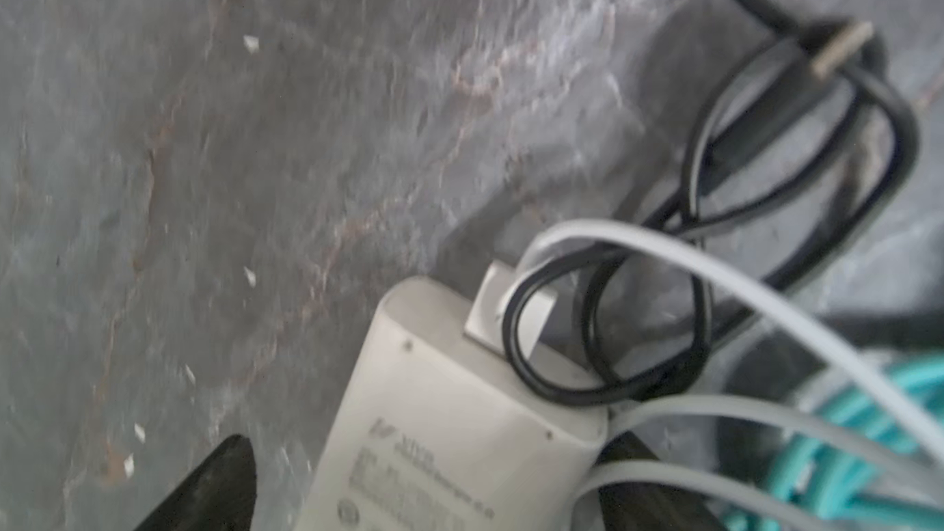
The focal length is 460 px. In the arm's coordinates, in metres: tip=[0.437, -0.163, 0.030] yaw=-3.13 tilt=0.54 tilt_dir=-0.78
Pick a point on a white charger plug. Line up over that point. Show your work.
White charger plug: pixel (453, 468)
Where the gripper would land: (424, 468)
Offset right in the image ≈ 0.009 m
Offset up in the image ≈ 0.007 m
Image right, in the arm's axes = (cos(yaw), sin(yaw)) = (cos(-3.13), sin(-3.13)) = (-1.000, -0.012)
Image up, in the arm's axes = (-sin(yaw), cos(yaw)) = (0.012, -1.000)
Move = offset right × image right + offset up × image up = 0.009 × (-1.000, -0.012) + 0.007 × (0.012, -1.000) = (-0.009, -0.007) m
Goal = tip + move = (0.437, -0.163) + (-0.009, -0.007) = (0.428, -0.170) m
Length of the move = √((-0.009)² + (-0.007)²) = 0.011 m
Lined up before the move (within 0.02 m)? 0.011 < 0.02, so yes
